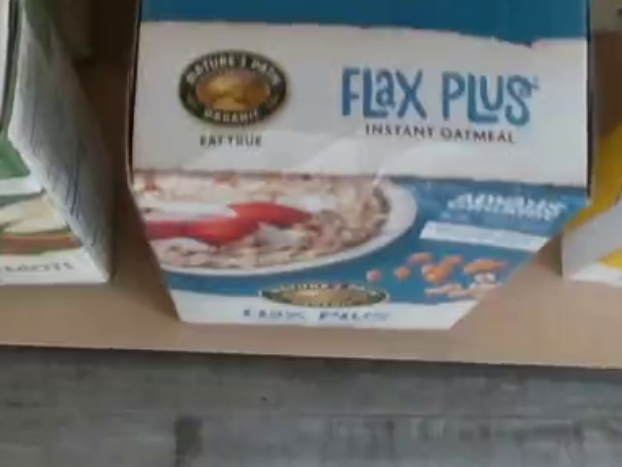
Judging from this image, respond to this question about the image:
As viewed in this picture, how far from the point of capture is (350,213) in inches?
11.60

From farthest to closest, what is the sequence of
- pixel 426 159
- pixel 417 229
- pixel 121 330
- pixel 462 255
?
pixel 121 330 > pixel 462 255 > pixel 417 229 > pixel 426 159

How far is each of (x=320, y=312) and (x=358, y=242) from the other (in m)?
0.090

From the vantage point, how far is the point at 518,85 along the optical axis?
271 mm

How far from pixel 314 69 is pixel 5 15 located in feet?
0.281

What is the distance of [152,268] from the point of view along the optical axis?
1.506ft

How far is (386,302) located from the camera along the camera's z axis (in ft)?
1.266

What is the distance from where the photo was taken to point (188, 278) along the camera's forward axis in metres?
0.357

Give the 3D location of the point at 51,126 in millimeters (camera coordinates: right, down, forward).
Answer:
(-83, -34, 316)

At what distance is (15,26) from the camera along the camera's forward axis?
0.899 feet

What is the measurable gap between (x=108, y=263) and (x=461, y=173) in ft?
0.753

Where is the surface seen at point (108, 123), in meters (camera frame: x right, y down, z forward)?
(-0.097, -0.053, 0.472)

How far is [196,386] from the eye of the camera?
527 mm

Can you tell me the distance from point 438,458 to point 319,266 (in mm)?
221

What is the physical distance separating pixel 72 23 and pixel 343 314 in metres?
0.176

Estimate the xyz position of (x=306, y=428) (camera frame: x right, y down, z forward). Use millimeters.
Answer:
(-2, 105, 525)

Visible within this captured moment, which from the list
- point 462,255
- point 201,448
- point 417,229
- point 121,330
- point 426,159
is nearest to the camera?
point 426,159

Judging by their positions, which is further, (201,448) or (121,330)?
(201,448)

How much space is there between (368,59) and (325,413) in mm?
295

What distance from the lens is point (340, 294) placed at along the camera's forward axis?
0.377 m

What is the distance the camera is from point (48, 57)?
0.309m

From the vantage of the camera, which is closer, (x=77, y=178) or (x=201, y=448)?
(x=77, y=178)
